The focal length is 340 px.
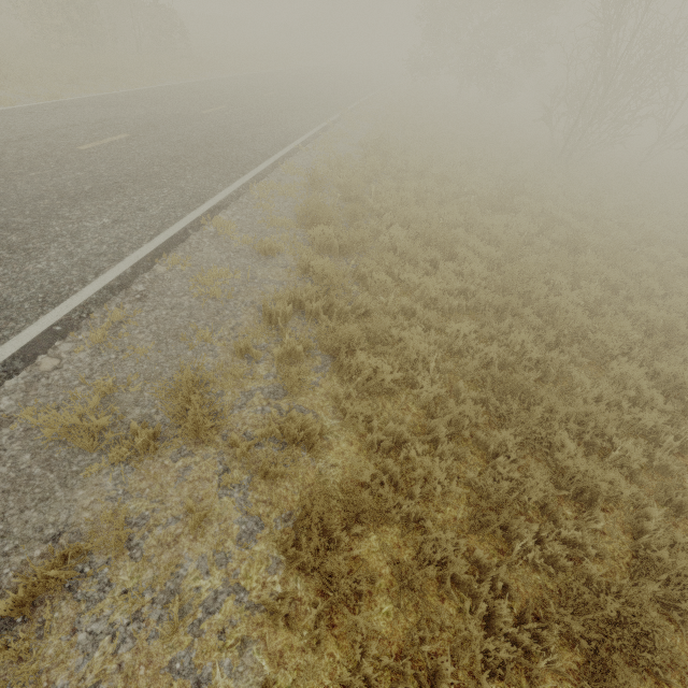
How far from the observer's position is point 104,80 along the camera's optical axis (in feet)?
48.0

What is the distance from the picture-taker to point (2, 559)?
9.05 feet

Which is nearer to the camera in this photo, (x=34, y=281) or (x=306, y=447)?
(x=306, y=447)

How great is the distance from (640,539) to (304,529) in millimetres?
3701

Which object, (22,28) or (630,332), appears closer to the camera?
(630,332)

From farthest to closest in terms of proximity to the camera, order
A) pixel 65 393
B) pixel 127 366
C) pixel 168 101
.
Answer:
pixel 168 101
pixel 127 366
pixel 65 393

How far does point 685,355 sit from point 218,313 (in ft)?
29.5

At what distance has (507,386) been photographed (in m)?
4.95

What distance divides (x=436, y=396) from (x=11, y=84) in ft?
56.8

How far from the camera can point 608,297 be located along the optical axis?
860 cm

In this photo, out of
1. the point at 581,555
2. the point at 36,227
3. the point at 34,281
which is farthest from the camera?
the point at 36,227

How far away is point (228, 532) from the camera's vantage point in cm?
320

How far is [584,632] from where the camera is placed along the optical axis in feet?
9.65

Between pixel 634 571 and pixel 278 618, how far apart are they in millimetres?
3806

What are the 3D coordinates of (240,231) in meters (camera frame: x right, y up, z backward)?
(-2.20, 2.38, -7.28)

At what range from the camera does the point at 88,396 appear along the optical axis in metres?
3.91

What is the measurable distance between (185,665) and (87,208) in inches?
284

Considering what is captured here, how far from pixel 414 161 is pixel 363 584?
12.8m

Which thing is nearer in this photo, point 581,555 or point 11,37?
point 581,555

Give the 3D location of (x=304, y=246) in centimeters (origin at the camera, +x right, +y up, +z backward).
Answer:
(-80, 198, -700)

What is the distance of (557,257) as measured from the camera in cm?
829

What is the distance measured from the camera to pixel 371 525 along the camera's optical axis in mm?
3301
